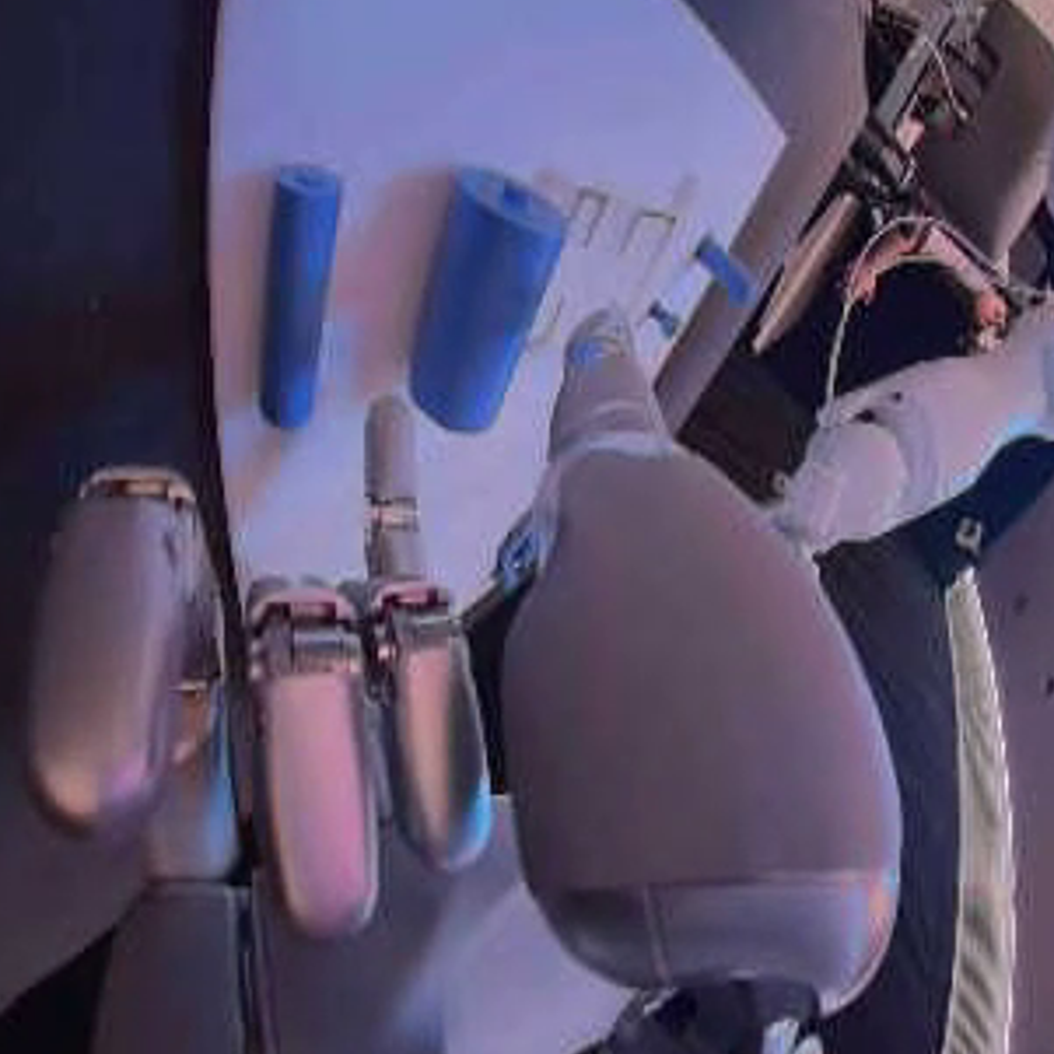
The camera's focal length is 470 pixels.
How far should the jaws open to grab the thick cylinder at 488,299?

3.3 cm

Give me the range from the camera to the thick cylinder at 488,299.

12.3 cm

